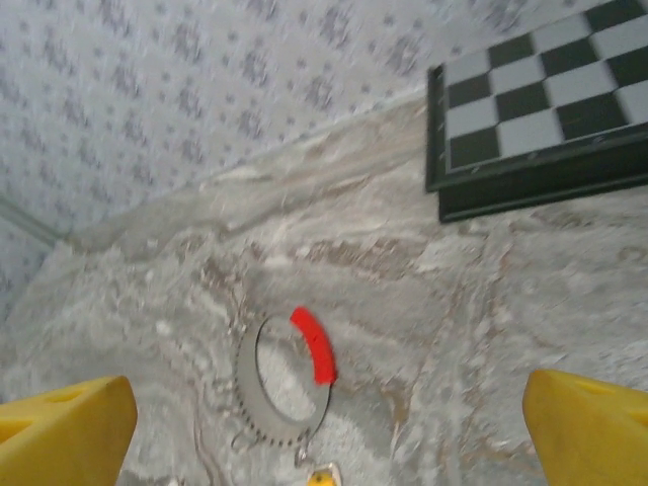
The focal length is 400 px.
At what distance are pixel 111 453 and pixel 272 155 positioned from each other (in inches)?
19.73

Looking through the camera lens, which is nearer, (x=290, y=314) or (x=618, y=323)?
(x=618, y=323)

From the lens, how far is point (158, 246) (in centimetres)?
56.4

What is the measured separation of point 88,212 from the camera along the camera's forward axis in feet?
2.515

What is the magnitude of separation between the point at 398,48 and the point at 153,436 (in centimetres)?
48.5

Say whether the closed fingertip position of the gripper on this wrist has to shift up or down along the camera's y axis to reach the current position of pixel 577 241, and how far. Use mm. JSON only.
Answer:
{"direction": "up", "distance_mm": 37}

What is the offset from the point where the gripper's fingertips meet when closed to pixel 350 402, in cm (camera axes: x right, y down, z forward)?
(1.7, 7.9, 18.9)

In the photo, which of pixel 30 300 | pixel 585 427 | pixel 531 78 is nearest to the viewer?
pixel 585 427

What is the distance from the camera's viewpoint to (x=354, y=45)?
1.528 feet

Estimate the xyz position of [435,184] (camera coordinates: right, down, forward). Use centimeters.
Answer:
(8.7, -4.6, 31.1)

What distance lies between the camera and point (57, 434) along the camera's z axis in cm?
6.9

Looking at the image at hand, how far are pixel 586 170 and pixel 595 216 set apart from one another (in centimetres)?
3.3

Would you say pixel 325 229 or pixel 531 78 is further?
pixel 325 229

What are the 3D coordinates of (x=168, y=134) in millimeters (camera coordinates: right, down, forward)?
(-238, -166, 598)

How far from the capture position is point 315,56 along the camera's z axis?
48.2 centimetres

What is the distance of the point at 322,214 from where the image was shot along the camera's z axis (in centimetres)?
42.5

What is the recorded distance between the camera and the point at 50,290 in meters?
0.665

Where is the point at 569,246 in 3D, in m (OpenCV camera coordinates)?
(0.169, 0.002, 0.271)

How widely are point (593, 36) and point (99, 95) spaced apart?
592 millimetres

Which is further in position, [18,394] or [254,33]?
[18,394]

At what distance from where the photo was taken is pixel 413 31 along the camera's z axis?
448mm

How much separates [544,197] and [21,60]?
655 millimetres

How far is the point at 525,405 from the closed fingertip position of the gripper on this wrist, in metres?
0.048

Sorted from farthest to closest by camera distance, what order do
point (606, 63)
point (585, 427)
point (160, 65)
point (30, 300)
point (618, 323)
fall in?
point (30, 300) > point (160, 65) > point (606, 63) > point (618, 323) > point (585, 427)

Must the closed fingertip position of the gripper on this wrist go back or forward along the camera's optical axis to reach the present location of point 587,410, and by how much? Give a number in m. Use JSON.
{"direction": "back", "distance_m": 0.020}

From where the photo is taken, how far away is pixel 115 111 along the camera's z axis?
0.576 m

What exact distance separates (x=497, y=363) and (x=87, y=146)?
0.669 meters
